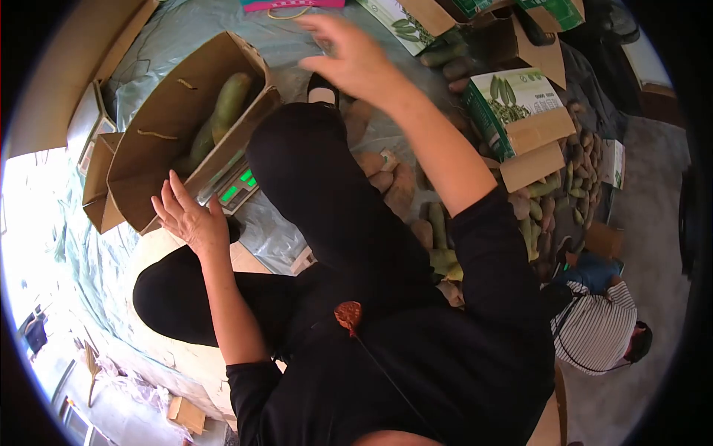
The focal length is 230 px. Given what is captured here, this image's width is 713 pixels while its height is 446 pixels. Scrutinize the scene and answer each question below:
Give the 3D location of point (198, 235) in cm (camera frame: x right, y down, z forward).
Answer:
(-22.0, 2.0, 27.8)

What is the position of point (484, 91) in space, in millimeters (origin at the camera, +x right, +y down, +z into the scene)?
(383, -372, 489)

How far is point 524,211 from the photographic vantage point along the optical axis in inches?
23.08

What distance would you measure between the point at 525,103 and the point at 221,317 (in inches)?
35.00

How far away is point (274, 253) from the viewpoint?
700 millimetres

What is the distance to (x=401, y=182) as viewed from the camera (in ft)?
2.080

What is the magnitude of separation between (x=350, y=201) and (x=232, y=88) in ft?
0.904

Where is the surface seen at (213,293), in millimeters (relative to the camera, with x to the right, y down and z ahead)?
(-206, 108, 285)

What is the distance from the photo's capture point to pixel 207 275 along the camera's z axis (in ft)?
0.939

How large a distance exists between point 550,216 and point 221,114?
118.6 cm

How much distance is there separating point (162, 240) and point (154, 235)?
0.058 m

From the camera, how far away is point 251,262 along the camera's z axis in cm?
69.2

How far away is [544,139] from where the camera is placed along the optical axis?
44.9cm

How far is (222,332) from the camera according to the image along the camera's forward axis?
28.0 centimetres

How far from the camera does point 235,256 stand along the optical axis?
693 millimetres

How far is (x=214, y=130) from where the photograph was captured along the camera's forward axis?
356mm
